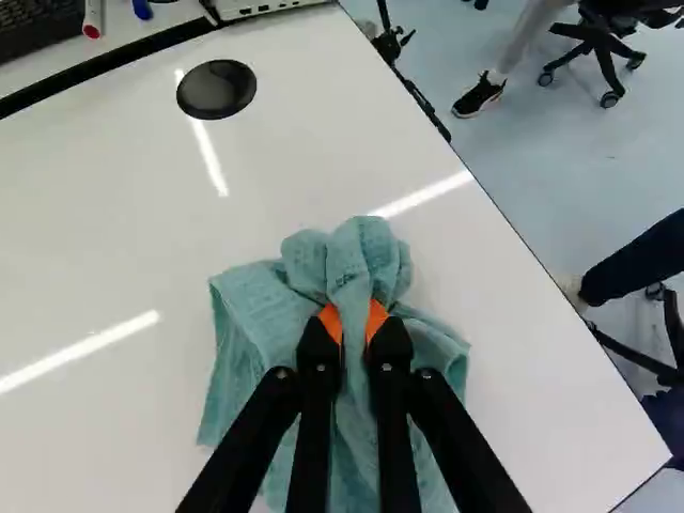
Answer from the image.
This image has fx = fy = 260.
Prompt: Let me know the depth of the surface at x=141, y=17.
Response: 12.3in

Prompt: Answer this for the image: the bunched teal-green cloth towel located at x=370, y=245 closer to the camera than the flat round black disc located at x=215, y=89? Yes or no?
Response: yes

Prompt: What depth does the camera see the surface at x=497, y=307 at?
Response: 8.6in

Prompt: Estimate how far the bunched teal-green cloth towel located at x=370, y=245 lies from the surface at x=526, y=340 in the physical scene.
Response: 6.3in

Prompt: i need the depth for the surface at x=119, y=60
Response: 11.8in

